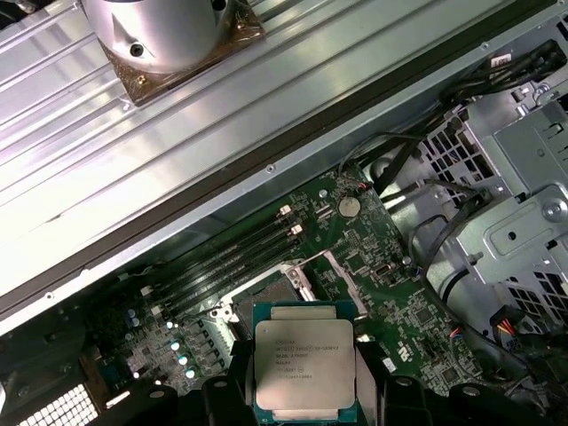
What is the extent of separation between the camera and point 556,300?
0.272m

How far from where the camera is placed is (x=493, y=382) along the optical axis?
315 mm

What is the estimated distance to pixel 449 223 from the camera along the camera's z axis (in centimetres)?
26.2

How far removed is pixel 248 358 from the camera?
135 mm

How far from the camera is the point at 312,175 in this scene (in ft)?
1.081

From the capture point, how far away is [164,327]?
1.085 ft

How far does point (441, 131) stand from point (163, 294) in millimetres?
288

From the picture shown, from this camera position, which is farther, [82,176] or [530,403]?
[82,176]

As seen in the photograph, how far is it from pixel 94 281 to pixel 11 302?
0.143 feet

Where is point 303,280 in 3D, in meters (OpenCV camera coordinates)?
(0.017, 0.057, 0.320)

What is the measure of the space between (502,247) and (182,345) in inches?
11.11

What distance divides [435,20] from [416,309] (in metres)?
0.303

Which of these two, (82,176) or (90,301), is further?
(82,176)

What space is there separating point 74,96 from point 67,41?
63mm

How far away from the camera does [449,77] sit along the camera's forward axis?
0.201m

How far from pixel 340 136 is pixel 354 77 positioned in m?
0.212

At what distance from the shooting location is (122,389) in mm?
310

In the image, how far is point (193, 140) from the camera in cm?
37.1

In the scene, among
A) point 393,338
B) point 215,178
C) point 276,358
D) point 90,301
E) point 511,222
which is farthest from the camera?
point 393,338

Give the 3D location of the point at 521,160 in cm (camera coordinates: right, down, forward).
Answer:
(17.4, -4.2, 25.4)

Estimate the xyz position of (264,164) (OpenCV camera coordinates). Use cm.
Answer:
(-1.1, -2.9, 19.1)

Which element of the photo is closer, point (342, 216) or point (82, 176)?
point (342, 216)

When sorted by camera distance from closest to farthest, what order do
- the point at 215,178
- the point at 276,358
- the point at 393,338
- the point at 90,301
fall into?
the point at 276,358, the point at 215,178, the point at 90,301, the point at 393,338
